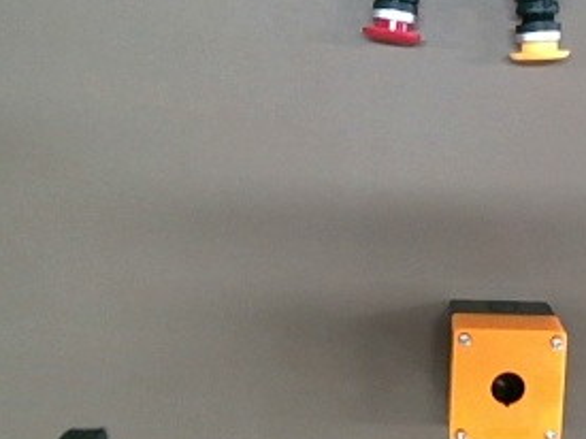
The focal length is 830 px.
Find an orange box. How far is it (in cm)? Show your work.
Pixel: (508, 346)
Edge pixels: (452, 374), (565, 374)
Apparent size = 565 − 452 = 113 px
True size ≈ 7.2 cm
Depth = focal length × true size / apparent size = 830 × 7.2 / 113 = 52.9 cm
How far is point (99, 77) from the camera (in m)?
0.561
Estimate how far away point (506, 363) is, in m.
0.524
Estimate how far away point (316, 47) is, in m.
0.558
